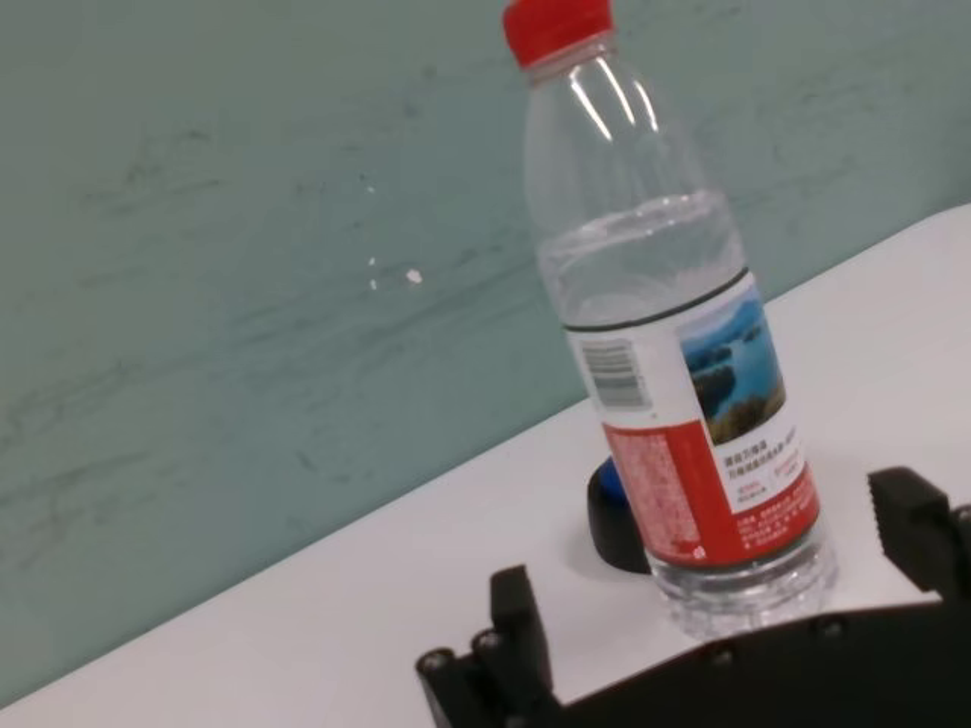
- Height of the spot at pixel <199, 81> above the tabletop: 26.6 centimeters
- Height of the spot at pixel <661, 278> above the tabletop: 13.8 centimeters
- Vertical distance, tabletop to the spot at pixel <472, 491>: 0.0 centimeters
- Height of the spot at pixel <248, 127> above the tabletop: 23.6 centimeters
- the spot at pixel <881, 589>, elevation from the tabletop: 0.0 centimeters
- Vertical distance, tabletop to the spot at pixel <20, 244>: 21.8 centimeters
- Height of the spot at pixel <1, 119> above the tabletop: 27.8 centimeters
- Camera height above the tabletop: 20.4 centimeters
